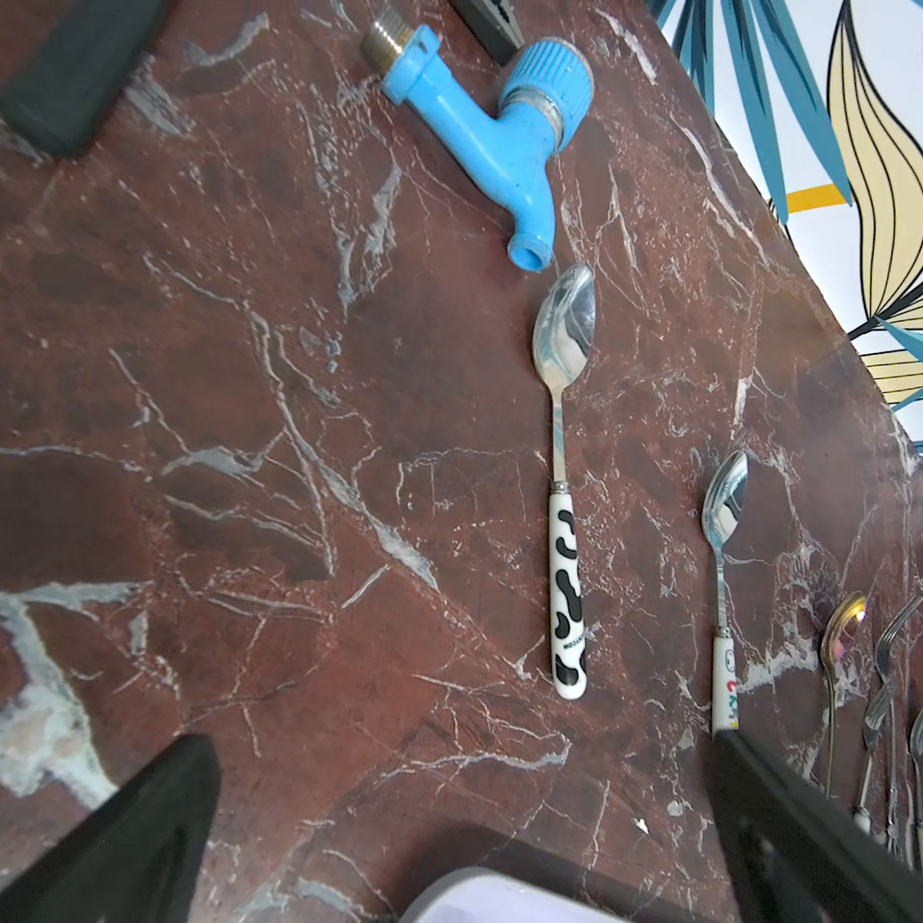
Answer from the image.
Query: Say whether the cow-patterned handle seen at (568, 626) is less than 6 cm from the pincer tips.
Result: No.
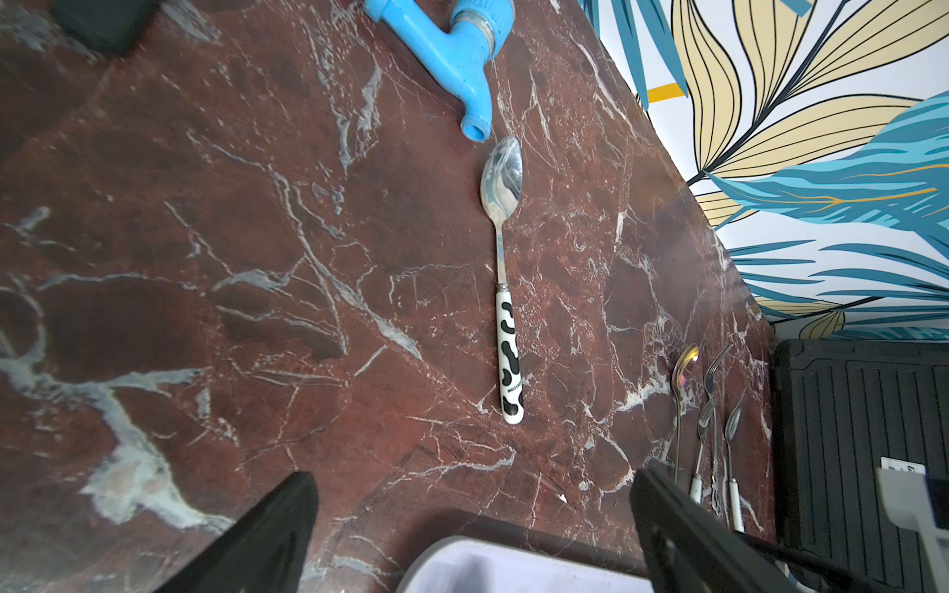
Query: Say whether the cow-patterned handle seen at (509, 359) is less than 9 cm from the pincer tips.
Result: No.
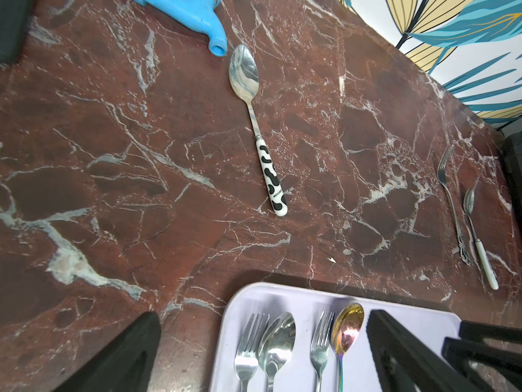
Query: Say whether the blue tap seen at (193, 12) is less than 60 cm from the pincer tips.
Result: Yes.
